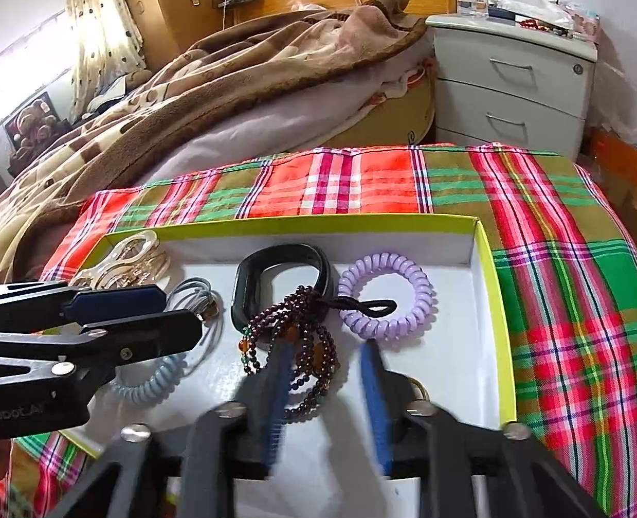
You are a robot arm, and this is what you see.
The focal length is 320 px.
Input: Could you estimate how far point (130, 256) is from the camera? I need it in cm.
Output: Roughly 20.3 cm.
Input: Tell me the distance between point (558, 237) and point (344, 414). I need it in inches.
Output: Roughly 6.7 in.
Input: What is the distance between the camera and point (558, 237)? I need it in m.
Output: Roughly 0.163 m.
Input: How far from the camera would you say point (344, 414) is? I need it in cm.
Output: Roughly 12.9 cm.
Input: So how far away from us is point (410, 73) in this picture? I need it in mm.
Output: Roughly 667 mm.
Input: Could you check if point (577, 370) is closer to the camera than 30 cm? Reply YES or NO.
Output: YES.
